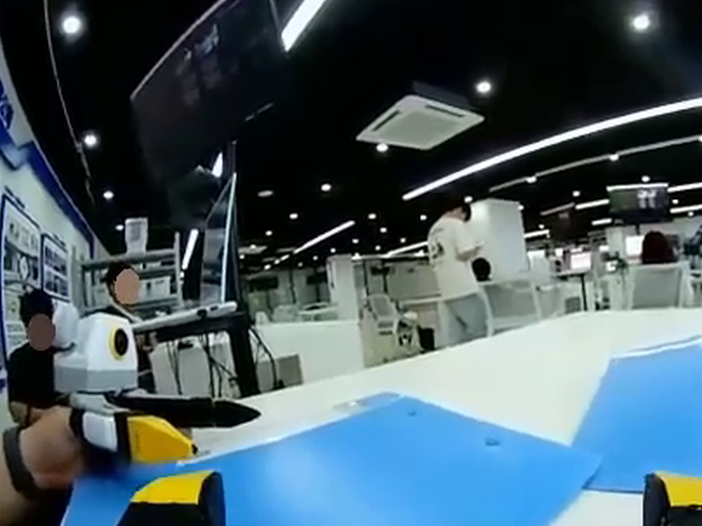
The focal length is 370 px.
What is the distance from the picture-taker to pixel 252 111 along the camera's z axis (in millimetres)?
702

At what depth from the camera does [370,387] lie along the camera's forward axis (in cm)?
48.6

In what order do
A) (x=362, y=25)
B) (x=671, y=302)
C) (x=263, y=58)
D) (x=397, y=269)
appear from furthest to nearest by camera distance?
(x=397, y=269)
(x=362, y=25)
(x=671, y=302)
(x=263, y=58)

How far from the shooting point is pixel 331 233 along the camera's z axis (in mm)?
5640

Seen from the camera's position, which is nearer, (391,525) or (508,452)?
(391,525)

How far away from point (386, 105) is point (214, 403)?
3.62 m

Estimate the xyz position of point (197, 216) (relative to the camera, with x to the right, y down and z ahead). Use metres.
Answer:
(-0.693, -0.224, 1.542)

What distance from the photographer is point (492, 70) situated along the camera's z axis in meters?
2.89

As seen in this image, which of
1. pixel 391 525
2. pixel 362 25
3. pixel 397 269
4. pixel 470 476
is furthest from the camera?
pixel 397 269

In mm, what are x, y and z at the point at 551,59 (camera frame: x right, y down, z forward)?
(1651, -1931, 2606)

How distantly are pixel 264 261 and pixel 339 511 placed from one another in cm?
566.5

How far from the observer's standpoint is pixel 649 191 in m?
2.28

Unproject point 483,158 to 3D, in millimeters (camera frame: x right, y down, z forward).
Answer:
(1641, -1387, 4397)

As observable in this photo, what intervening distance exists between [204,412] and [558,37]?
3.38 metres

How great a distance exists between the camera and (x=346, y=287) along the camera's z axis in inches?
208.93

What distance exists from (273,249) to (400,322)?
91.66 inches

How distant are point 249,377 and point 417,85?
9.623 ft

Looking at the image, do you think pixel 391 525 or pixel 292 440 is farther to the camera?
pixel 292 440

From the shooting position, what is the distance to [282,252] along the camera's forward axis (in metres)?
5.71

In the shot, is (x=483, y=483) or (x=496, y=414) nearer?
(x=483, y=483)

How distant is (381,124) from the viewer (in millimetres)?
3413

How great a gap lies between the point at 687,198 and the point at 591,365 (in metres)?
6.27

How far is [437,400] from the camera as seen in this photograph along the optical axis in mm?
381
